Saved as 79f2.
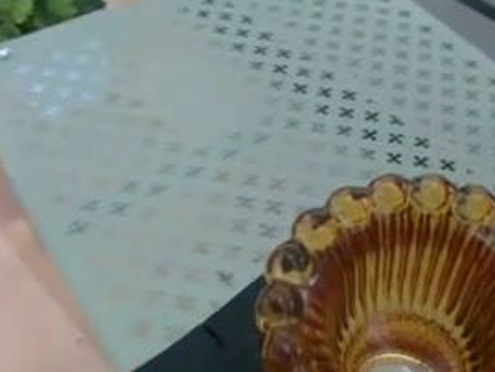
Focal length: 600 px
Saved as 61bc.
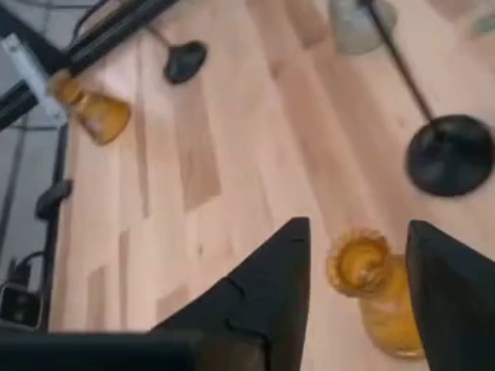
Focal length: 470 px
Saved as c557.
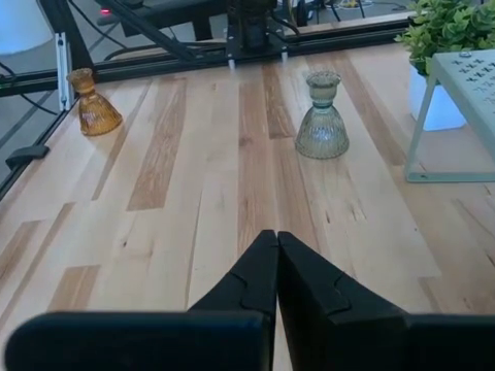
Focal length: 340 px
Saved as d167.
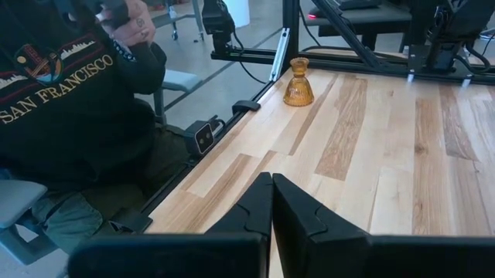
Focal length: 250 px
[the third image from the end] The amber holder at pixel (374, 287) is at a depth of 24.5 cm.
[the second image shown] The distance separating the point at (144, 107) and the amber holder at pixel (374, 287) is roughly 46.3 cm.
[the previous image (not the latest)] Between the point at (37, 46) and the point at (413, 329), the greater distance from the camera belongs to the point at (37, 46).
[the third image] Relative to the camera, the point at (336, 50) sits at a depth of 67.1 cm.
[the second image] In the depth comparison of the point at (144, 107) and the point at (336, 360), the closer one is the point at (336, 360).
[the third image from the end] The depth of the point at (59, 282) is 55.4 cm.
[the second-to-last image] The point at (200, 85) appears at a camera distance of 62.4 cm.
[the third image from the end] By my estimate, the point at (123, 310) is 47.2 cm from the camera.
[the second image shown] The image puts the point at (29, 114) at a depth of 82.4 cm.
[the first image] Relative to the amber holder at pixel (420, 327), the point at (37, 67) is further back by 20.4 cm.
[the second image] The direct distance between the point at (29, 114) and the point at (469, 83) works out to 70.6 cm.
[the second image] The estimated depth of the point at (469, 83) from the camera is 35.9 cm.
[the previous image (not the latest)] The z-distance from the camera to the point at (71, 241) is 36.3 cm.
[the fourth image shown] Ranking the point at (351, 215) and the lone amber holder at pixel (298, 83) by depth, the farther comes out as the lone amber holder at pixel (298, 83).
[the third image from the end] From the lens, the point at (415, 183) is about 34.4 cm away.
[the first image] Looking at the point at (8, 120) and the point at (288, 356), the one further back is the point at (8, 120).
